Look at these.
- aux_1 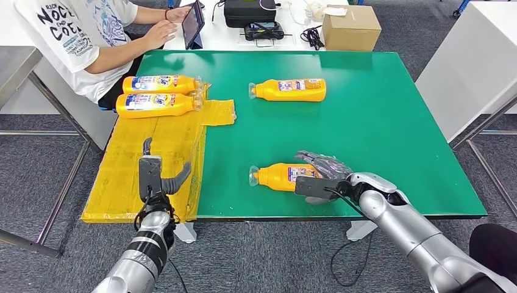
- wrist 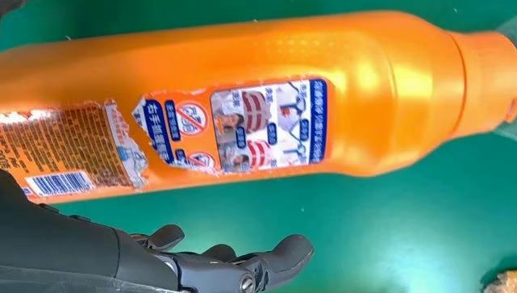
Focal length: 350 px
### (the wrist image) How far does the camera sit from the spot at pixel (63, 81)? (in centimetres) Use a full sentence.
The distance between the lens and the spot at pixel (63, 81) is 15.4 cm.

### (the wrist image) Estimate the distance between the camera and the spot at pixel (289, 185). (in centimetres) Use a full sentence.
The spot at pixel (289, 185) is at a depth of 29.3 cm.

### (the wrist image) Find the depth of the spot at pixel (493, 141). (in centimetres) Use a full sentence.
The estimated depth of the spot at pixel (493, 141) from the camera is 28.0 cm.

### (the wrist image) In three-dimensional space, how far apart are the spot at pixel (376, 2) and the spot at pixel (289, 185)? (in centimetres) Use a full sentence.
Measured in 3D, the distance from the spot at pixel (376, 2) to the spot at pixel (289, 185) is 14.6 cm.

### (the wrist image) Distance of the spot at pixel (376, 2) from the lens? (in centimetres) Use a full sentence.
Along the camera's viewing axis, the spot at pixel (376, 2) is 21.9 cm out.

